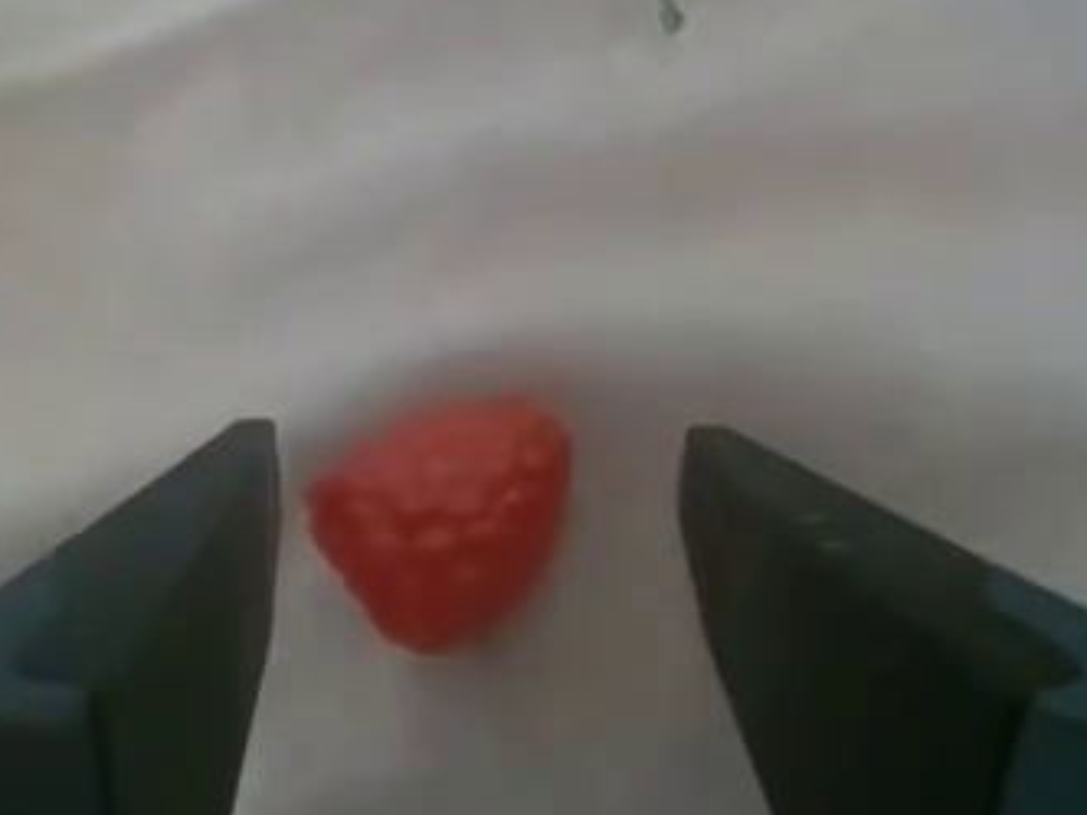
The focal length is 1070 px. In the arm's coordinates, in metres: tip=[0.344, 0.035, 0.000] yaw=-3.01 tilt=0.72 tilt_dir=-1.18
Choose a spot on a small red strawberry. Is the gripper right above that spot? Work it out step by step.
Small red strawberry: pixel (446, 518)
Where the gripper would land: (492, 491)
Error right in the picture: about -0.003 m
Error up in the picture: about -0.004 m
Picture right, in the arm's axes = (cos(yaw), sin(yaw)) = (cos(-3.01), sin(-3.01)) = (-0.991, -0.131)
Picture up, in the arm's axes = (-sin(yaw), cos(yaw)) = (0.131, -0.991)
Move = error right * picture right + error up * picture up = -0.003 * (-0.991, -0.131) + (-0.004) * (0.131, -0.991) = (0.002, 0.004) m
Target = tip + move = (0.344, 0.035) + (0.002, 0.004) = (0.346, 0.039) m
Length of the move = sqrt(0.002^2 + 0.004^2) = 0.004 m
Lined up (within 0.02 m)? 0.004 < 0.02, so yes
